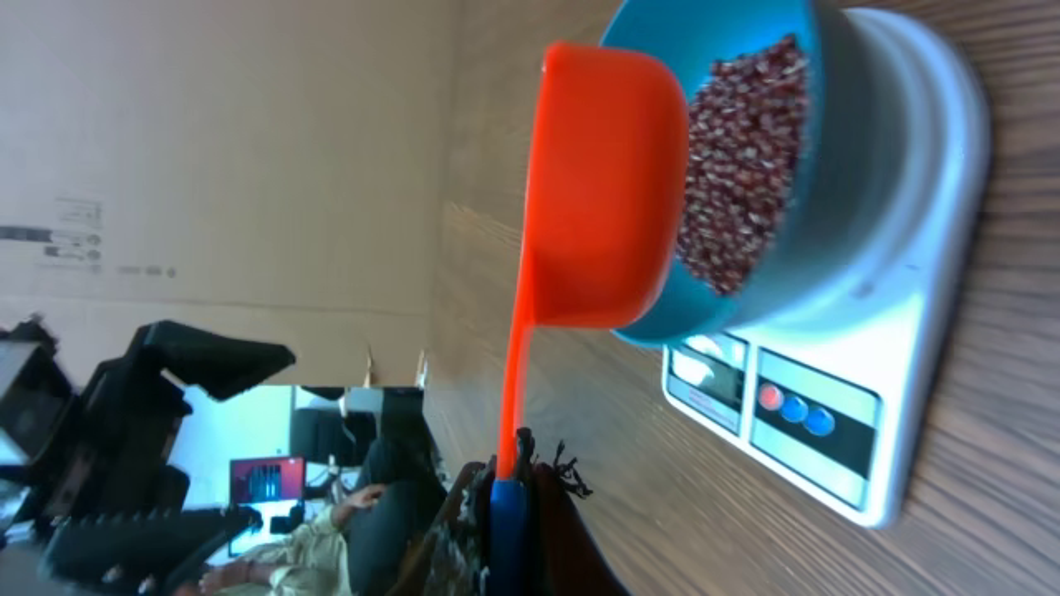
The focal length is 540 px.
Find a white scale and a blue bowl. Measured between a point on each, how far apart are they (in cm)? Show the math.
White scale: pixel (807, 383), depth ≈ 25.0 cm
Blue bowl: pixel (693, 32), depth ≈ 26.1 cm
Offset across the image ≈ 17.7 cm
Depth offset = 26.1 − 25.0 = 1.1 cm
Distance = √(offset across the image² + depth offset²) = √(17.7² + 1.1²) = 17.7 cm
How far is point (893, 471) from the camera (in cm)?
21.7
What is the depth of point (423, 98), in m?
0.93
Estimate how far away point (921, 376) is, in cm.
21.0
